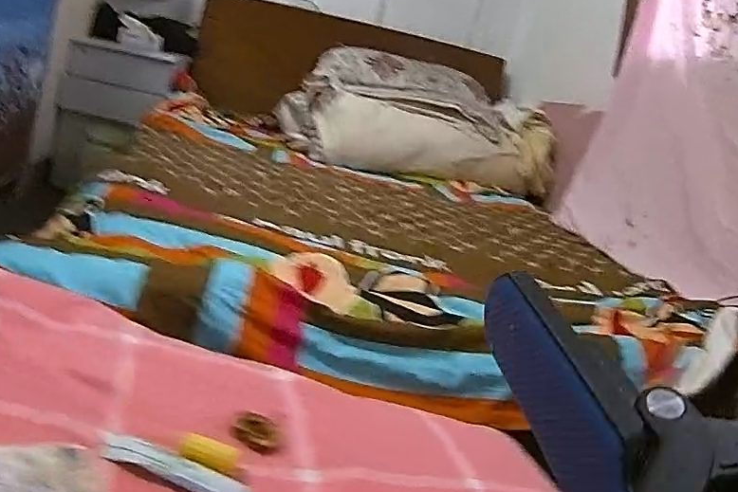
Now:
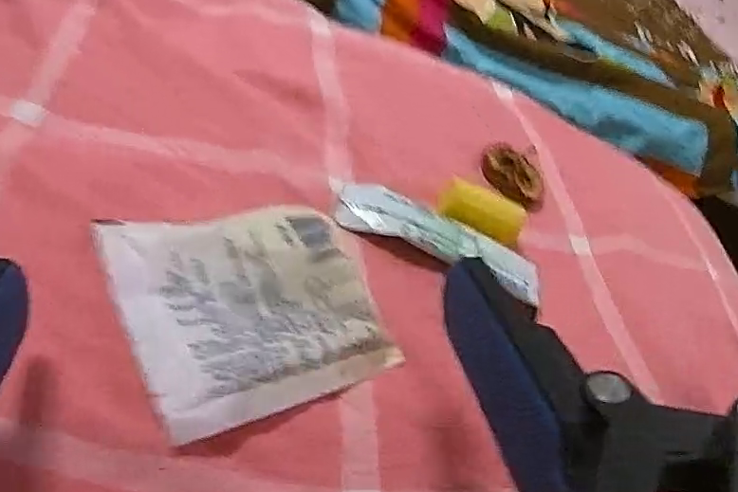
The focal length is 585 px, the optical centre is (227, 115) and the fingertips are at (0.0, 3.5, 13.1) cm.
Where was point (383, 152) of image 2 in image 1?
[148, 417]
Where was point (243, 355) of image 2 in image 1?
out of view
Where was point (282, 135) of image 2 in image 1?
[77, 405]
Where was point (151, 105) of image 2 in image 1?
out of view
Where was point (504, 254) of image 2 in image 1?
[214, 477]
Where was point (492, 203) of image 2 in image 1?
[215, 448]
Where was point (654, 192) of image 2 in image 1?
[426, 434]
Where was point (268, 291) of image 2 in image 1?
[39, 480]
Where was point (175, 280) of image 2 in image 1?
out of view
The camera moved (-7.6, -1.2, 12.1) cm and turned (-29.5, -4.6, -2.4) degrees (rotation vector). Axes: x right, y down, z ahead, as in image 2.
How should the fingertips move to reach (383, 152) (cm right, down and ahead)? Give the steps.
In image 1: (148, 417)
Lens distortion: too large to triangulate
Depth by eye ≈ 20.2 cm
Right of the camera = (x − centre x) × depth / focal length = (383 − 227) × 20.2 / 585 = 5.4 cm
Down from the camera = (y − centre y) × depth / focal length = (152 − 115) × 20.2 / 585 = 1.3 cm
From the fingertips = (right, down, depth) − fingertips = (5.4, 1.3, 20.2) − (0.0, 3.5, 13.1) = (5.4, -2.2, 7.1) cm
Between the fingers? no
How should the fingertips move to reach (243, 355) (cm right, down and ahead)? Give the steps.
In image 1: out of view, so can't triangulate
Depth by eye ≈ 12.2 cm
Right of the camera ≈ 0.3 cm
Down from the camera ≈ 5.3 cm
From the fingertips = (right, down, depth) − fingertips = (0.3, 5.3, 12.2) − (0.0, 3.5, 13.1) = (0.3, 1.8, -0.9) cm
Between the fingers? maybe
